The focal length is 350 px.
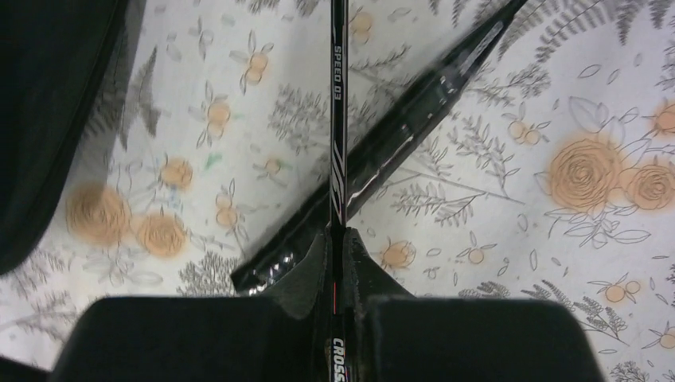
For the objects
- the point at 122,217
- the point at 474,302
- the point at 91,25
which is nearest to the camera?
the point at 474,302

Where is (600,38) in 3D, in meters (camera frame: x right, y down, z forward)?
(0.142, -0.085, 0.185)

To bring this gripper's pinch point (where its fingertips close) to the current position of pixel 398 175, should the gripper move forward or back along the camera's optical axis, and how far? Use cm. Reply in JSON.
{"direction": "forward", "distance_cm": 5.0}

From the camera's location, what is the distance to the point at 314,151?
198 mm

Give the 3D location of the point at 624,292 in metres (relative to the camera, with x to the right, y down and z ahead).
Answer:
(0.173, 0.060, 0.207)

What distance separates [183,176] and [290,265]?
0.085 metres

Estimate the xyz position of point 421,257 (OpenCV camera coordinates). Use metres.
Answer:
(0.048, 0.038, 0.207)

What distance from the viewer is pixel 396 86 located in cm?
19.2

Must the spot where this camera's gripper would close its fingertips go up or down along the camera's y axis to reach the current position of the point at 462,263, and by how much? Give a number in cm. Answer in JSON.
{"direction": "down", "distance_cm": 2.3}

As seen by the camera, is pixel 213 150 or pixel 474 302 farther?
pixel 213 150

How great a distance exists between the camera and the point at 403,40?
0.188 metres

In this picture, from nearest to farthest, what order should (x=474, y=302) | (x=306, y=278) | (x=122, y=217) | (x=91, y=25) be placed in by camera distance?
1. (x=474, y=302)
2. (x=306, y=278)
3. (x=91, y=25)
4. (x=122, y=217)

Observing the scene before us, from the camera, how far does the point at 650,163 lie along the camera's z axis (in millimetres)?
195

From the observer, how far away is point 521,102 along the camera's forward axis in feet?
0.628

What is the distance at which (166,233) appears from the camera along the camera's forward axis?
0.682ft

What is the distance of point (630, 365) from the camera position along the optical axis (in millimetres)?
215

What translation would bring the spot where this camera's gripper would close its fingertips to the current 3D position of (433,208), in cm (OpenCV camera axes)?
(5.5, -1.1, 5.3)

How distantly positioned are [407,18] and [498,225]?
0.422 feet

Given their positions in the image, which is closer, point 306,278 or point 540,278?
point 306,278

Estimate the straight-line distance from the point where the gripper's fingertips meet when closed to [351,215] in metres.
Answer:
0.041

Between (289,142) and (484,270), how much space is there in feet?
0.457

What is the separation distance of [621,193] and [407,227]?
125mm

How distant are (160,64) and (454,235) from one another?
196mm

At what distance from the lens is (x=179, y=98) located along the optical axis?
0.640 ft

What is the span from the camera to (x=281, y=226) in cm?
20.6

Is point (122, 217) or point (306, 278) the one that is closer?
point (306, 278)

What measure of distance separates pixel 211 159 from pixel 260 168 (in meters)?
0.029
